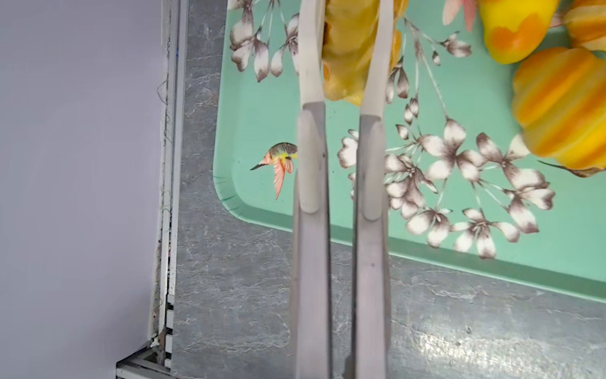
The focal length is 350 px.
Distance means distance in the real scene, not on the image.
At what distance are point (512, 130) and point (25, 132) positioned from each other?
1.356 ft

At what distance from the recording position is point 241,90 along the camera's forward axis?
1.180 feet

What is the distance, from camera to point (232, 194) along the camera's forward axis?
36.3 cm

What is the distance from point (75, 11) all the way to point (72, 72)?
5.2 centimetres

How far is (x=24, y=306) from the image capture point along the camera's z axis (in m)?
0.346

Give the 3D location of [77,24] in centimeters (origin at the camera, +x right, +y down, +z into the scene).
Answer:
(-21.1, -14.5, 36.2)

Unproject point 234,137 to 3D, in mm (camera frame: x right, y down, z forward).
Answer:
(-67, -48, 363)

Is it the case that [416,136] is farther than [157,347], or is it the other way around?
[157,347]

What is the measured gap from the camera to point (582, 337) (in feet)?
0.833

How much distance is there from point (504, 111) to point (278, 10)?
21.9 cm

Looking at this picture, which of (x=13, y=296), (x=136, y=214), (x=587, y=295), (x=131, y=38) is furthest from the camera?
(x=136, y=214)

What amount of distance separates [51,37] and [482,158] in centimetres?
39.0

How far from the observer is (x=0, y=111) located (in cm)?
31.6

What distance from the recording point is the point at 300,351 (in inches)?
2.90

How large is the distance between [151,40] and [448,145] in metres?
0.352

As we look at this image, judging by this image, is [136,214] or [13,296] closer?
[13,296]

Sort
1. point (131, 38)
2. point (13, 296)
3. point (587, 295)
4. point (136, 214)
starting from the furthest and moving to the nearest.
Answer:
1. point (136, 214)
2. point (131, 38)
3. point (13, 296)
4. point (587, 295)

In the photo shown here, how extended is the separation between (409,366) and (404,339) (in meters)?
0.024

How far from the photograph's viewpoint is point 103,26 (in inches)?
15.06

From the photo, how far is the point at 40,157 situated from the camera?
1.128 feet

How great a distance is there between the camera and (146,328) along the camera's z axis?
0.472 m

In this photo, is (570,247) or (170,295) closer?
(570,247)

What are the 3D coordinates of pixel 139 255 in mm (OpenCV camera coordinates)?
(-201, 78, 448)
